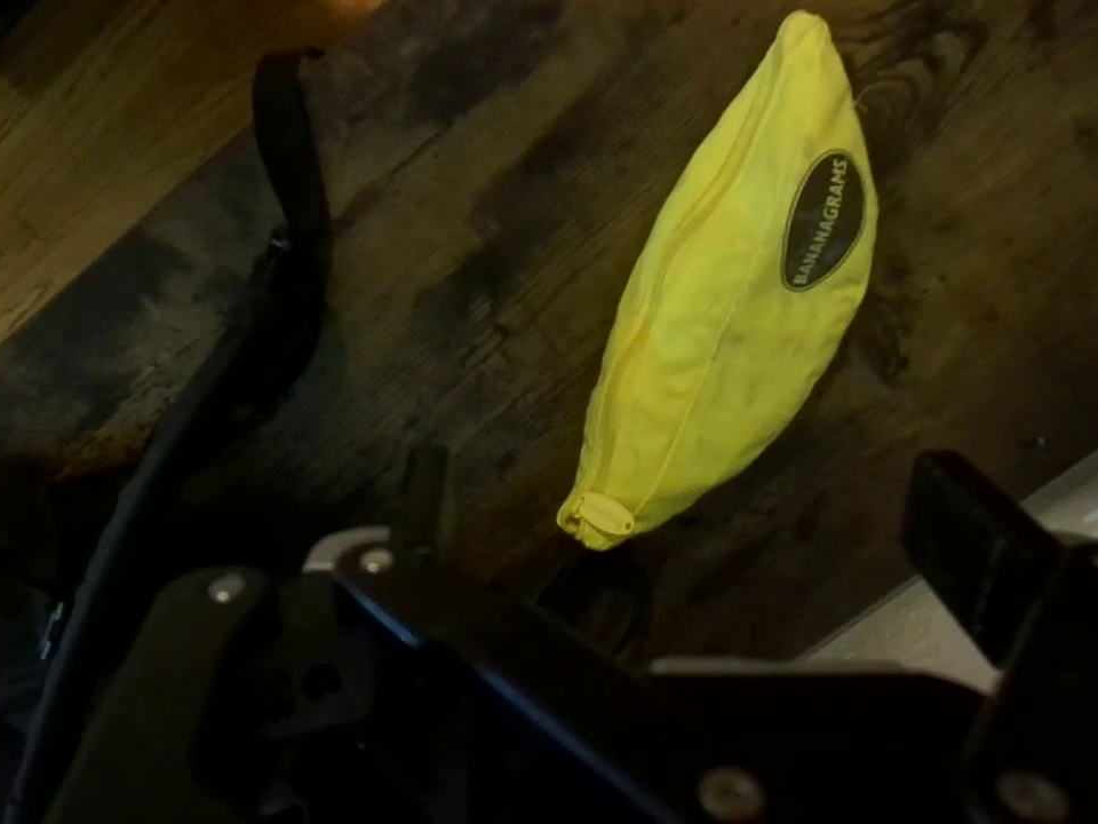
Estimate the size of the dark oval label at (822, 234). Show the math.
Physical size ~ 4.9 cm
Edge pixels: (809, 288), (843, 153)
Apparent size = sqrt((843 - 809)**2 + (288 - 153)**2) = 139 px
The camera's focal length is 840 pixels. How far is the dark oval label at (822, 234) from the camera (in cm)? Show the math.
Distance from the camera = focal length * physical size / apparent size = 840 * 4.9 / 139 = 29.6 cm
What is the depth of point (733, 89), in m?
0.341
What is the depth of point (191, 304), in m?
0.353
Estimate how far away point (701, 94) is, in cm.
34.0
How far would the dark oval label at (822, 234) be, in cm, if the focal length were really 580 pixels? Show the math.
Distance from the camera = focal length * physical size / apparent size = 580 * 4.9 / 139 = 20.4 cm
